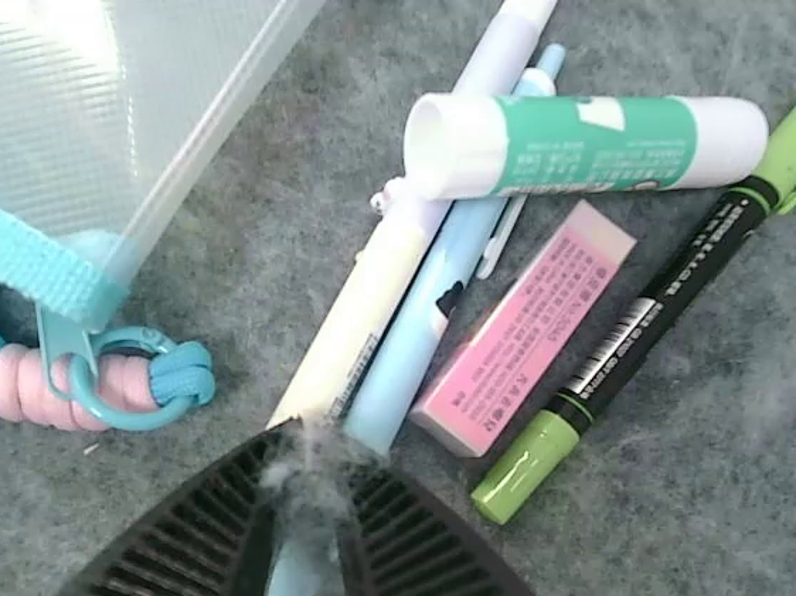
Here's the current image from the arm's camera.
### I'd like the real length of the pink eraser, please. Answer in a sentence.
It measures roughly 6.0 cm.

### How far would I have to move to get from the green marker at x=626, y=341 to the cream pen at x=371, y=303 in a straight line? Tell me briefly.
approx 5.8 cm

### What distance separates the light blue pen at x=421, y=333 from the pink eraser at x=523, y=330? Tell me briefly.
Around 2.1 cm.

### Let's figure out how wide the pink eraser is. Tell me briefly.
Best guess: 1.7 cm.

